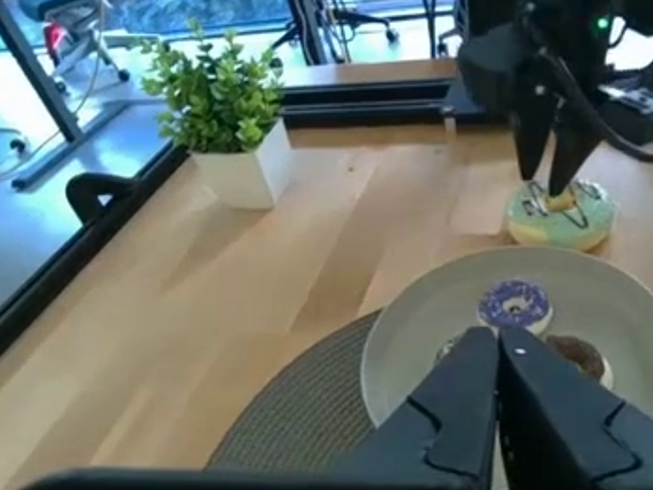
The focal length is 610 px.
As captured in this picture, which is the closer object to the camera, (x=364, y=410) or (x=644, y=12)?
(x=644, y=12)

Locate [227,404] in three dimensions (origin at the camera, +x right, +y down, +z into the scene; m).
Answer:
(-0.066, 0.111, 0.436)

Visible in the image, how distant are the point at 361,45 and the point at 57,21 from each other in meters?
2.55

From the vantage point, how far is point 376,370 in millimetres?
397

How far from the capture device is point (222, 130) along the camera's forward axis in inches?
22.21

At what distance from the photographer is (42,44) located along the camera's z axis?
465.1cm

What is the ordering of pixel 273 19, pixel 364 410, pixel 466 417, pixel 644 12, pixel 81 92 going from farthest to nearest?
pixel 81 92, pixel 273 19, pixel 364 410, pixel 644 12, pixel 466 417

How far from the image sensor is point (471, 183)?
0.57 m

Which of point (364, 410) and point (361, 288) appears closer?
point (364, 410)

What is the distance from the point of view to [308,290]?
512 mm

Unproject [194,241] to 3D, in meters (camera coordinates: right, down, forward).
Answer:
(-0.123, -0.003, 0.616)

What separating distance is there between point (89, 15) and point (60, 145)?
1350mm

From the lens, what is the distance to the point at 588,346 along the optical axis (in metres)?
0.35

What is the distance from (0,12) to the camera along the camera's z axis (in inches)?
124.79

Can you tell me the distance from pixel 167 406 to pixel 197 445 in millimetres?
48

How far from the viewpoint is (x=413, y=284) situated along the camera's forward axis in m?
0.44

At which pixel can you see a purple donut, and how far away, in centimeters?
(516, 306), 39.9 centimeters

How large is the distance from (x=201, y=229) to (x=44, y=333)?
6.38 inches
